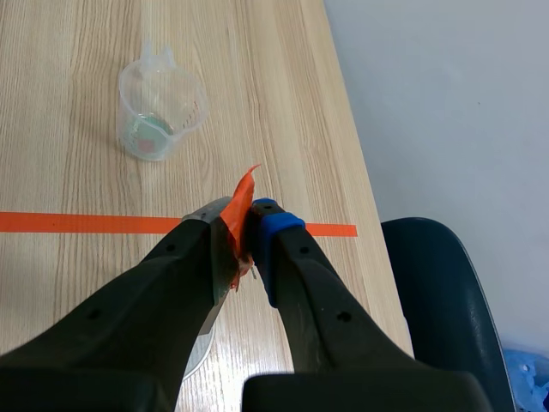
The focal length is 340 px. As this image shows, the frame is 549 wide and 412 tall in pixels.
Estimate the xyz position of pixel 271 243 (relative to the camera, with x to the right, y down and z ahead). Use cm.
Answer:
(-0.3, 1.2, 10.4)

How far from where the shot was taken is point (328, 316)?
6.7 centimetres

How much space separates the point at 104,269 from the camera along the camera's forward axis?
1.139 ft

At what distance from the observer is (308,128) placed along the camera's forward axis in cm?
58.8

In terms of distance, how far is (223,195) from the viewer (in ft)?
1.49

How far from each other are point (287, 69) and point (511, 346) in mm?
1867

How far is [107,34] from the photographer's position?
443 mm

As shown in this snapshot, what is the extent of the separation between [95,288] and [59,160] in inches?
5.71

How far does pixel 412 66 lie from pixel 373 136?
25.9 centimetres

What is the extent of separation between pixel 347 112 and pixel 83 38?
1.496 ft

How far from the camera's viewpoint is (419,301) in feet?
1.90

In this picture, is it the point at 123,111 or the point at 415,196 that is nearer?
the point at 123,111

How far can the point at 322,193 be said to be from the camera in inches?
21.78

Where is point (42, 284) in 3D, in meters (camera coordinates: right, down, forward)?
(-0.226, 0.077, 0.315)

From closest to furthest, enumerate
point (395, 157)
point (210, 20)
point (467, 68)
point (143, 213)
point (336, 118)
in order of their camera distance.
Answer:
1. point (143, 213)
2. point (210, 20)
3. point (336, 118)
4. point (467, 68)
5. point (395, 157)

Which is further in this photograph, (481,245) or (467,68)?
(481,245)

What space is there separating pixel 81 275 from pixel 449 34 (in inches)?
35.16

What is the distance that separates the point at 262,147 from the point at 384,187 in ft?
2.69

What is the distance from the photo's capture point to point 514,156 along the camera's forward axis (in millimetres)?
938

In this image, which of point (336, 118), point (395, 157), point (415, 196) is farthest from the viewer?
point (415, 196)

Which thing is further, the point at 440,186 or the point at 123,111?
the point at 440,186

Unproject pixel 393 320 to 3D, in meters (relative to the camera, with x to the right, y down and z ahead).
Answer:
(0.183, 0.189, 0.541)

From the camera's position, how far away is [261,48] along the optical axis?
0.60m
